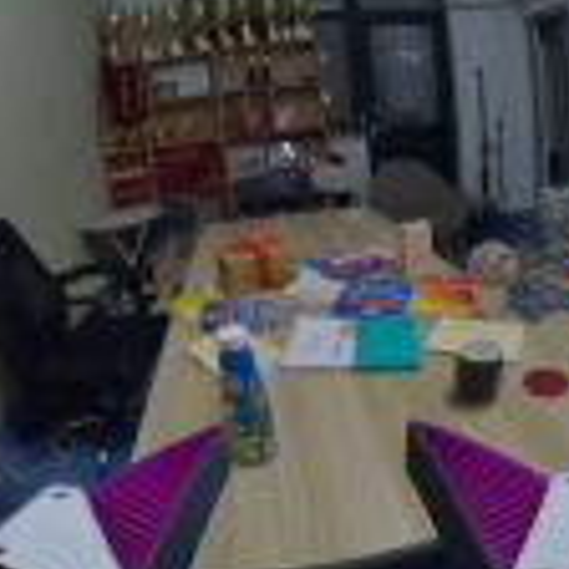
The black office chair seen at [43, 312] appears at a camera distance of 1.65 m.
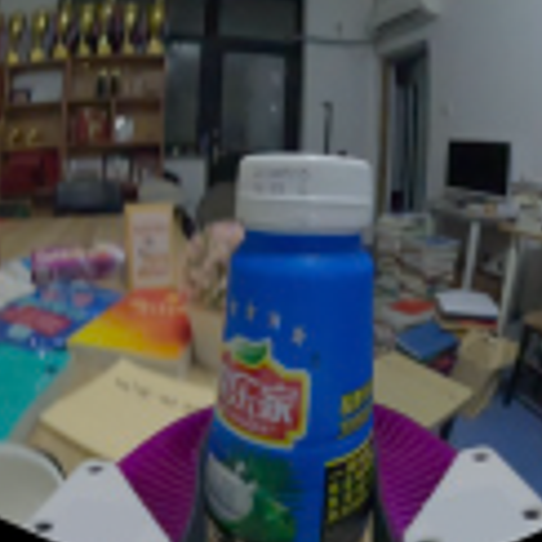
The dark doorway seen at [255, 91] appears at a camera distance of 3.23 m.
